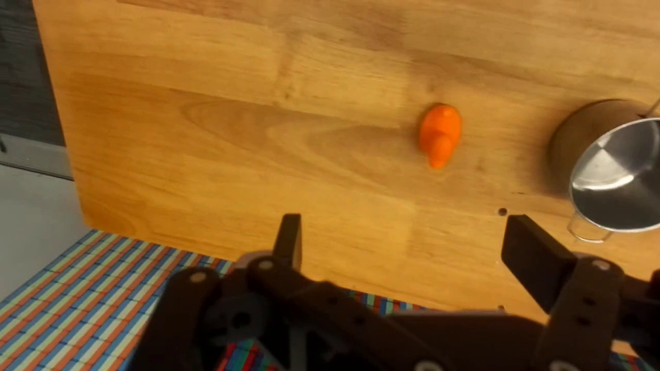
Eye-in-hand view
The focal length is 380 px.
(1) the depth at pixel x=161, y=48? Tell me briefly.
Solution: Approximately 384 mm.
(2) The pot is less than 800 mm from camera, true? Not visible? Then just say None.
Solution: Yes
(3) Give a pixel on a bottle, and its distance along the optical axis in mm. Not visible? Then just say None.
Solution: None
